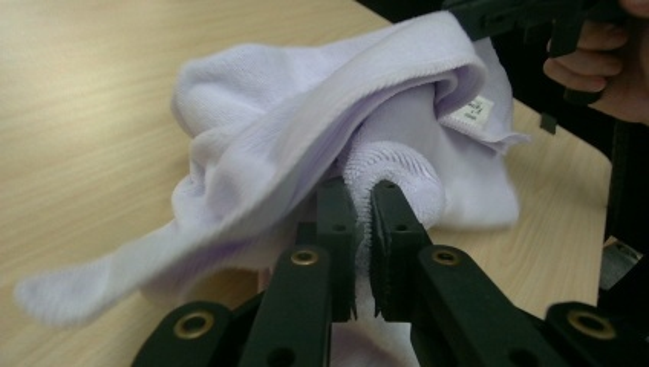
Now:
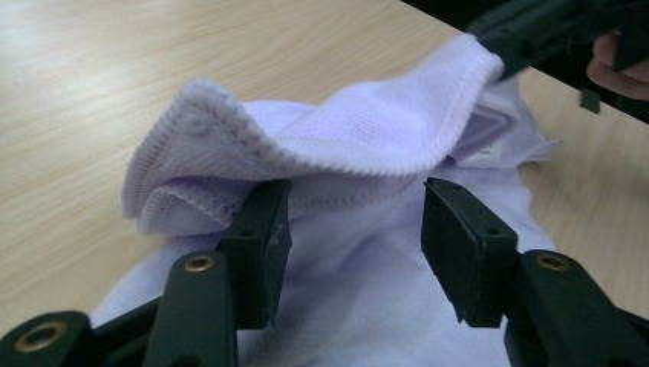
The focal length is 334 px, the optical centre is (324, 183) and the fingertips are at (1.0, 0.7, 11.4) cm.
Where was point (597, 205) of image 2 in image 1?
[547, 209]
